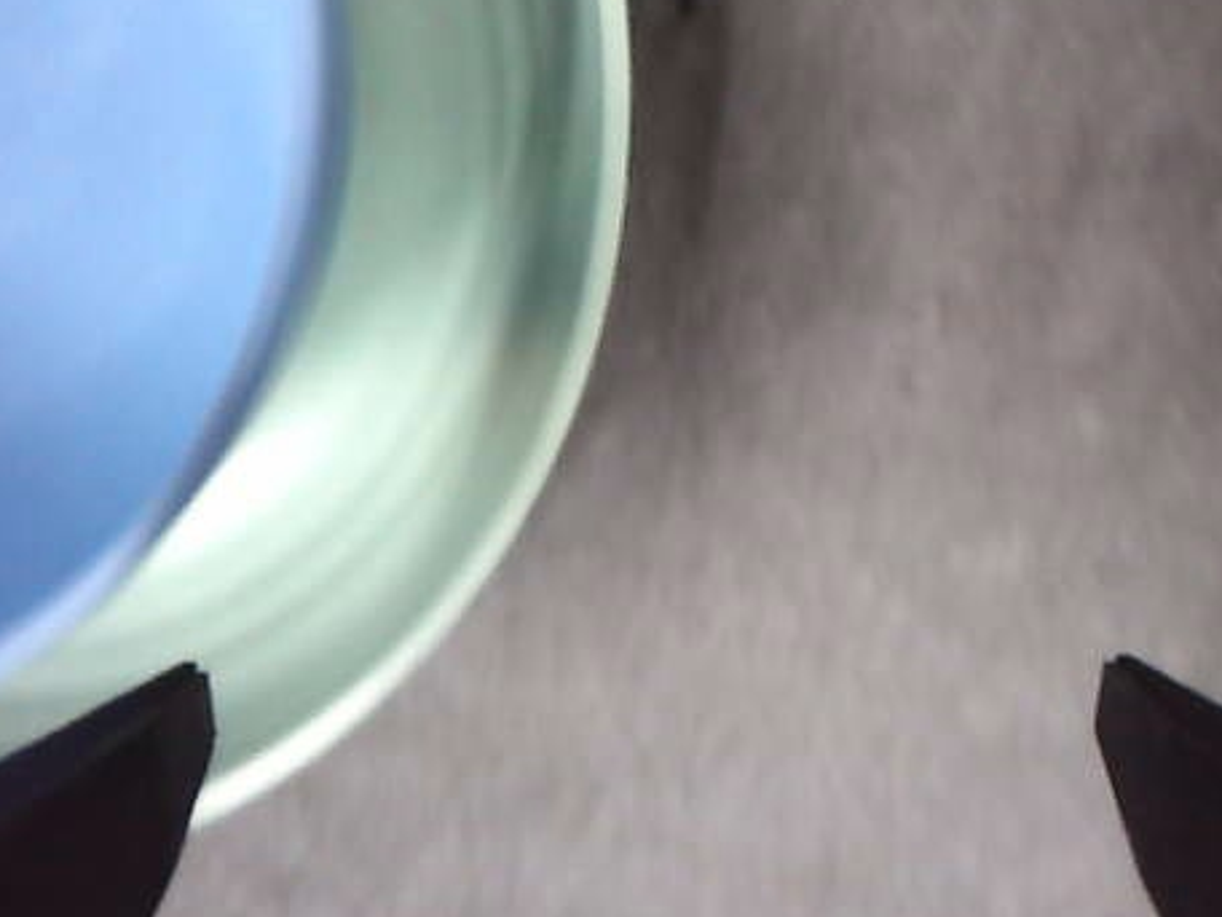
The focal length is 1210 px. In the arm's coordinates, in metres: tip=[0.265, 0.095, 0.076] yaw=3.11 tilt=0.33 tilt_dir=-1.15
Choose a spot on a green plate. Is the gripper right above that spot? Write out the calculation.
Green plate: pixel (373, 492)
Where the gripper would land: (714, 582)
Gap right in the picture ≈ -0.048 m
Gap up in the picture ≈ 0.013 m
Picture right, in the arm's axes = (cos(yaw), sin(yaw)) = (cos(3.11), sin(3.11)) = (-1.000, 0.032)
Picture up, in the arm's axes = (-sin(yaw), cos(yaw)) = (-0.032, -1.000)
Move = gap right × picture right + gap up × picture up = -0.048 × (-1.000, 0.032) + 0.013 × (-0.032, -1.000) = (0.048, -0.015) m
New position = tip + move = (0.265, 0.095) + (0.048, -0.015) = (0.313, 0.080) m
Distance to move = √(0.048² + (-0.015)²) = 0.050 m
Lined up (within 0.02 m)? 0.050 ≥ 0.02, so no
